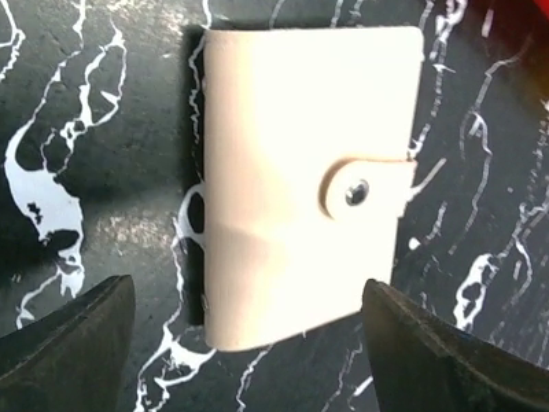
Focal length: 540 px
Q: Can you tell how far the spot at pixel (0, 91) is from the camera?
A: 13.5 centimetres
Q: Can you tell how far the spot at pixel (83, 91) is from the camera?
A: 14.6 centimetres
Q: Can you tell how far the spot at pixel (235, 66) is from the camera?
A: 15.0 centimetres
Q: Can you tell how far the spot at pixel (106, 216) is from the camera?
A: 16.1 centimetres
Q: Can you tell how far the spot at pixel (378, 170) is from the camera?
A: 18.2 centimetres
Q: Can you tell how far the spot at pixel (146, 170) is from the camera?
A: 16.3 centimetres
